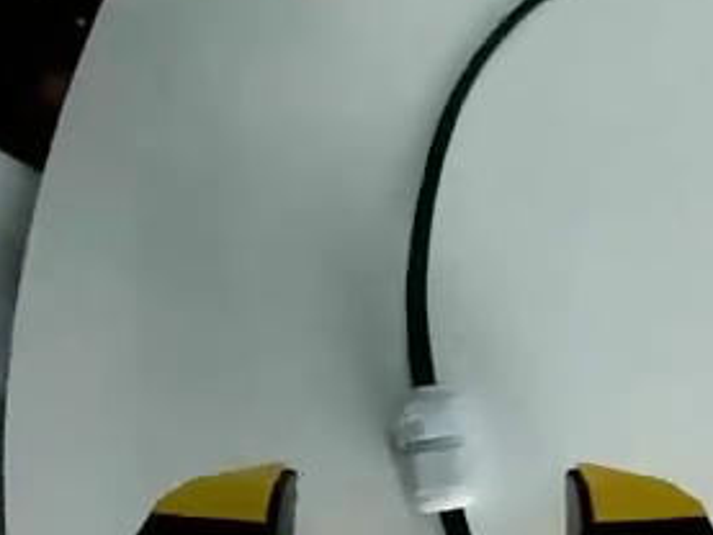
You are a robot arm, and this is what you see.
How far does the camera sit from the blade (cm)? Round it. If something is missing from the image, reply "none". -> none
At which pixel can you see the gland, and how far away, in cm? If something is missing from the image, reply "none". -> (x=433, y=448), 13cm
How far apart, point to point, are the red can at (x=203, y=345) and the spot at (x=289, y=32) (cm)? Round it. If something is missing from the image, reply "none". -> none
